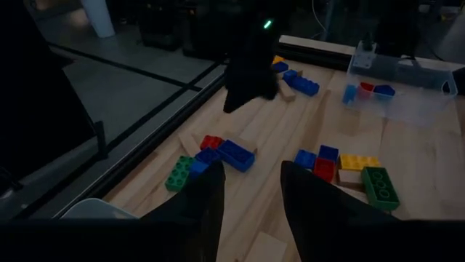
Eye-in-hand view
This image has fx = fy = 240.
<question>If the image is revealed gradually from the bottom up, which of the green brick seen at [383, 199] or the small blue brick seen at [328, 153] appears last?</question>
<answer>the small blue brick</answer>
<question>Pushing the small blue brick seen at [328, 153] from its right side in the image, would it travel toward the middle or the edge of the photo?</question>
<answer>the middle</answer>
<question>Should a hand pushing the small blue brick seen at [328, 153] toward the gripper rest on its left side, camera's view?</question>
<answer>no</answer>
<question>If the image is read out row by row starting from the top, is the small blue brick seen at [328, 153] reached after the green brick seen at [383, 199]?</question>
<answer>no</answer>
